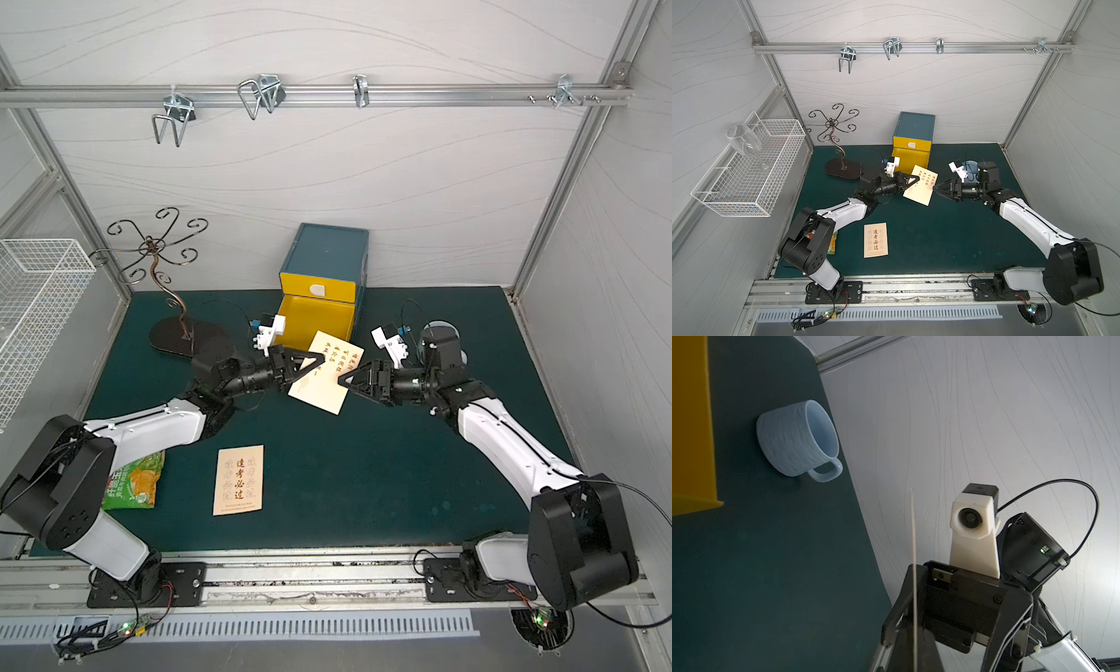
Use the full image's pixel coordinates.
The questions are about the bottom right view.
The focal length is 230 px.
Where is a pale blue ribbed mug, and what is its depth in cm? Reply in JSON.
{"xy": [797, 437], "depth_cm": 33.5}
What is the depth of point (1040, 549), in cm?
25.8
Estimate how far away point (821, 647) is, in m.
0.373
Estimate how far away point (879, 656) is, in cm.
54.6
